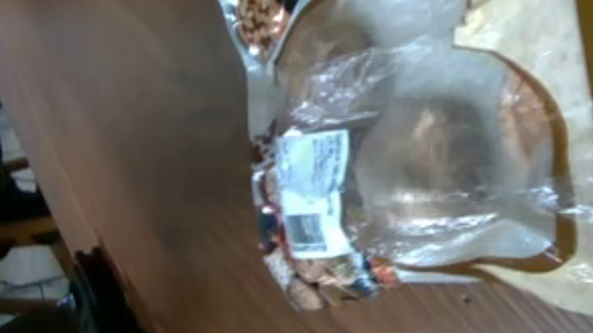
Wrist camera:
Depth reading at the spot at pixel (98, 181)? Around 53.9cm
How much distance lies between the spot at pixel (474, 155) and the spot at pixel (114, 57), point to point? Around 34.4cm
The spot at pixel (474, 155) — depth? Around 20.7cm
The spot at pixel (114, 57) and the spot at pixel (295, 25): which of them is farther from the lens? The spot at pixel (114, 57)
Please give distance of the spot at pixel (332, 86) from the spot at pixel (98, 181). Around 34.0cm
How far apart, point to point, are the spot at pixel (191, 200) and the spot at pixel (295, 25)? Around 18.3cm
